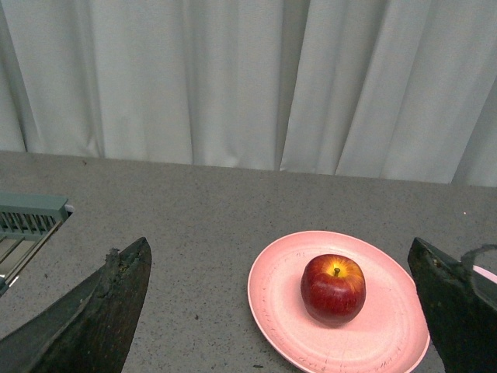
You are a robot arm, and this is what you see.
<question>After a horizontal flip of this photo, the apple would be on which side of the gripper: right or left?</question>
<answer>left</answer>
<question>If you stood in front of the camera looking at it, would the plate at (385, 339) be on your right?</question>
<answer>no</answer>
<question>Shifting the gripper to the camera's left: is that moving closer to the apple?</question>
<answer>no</answer>
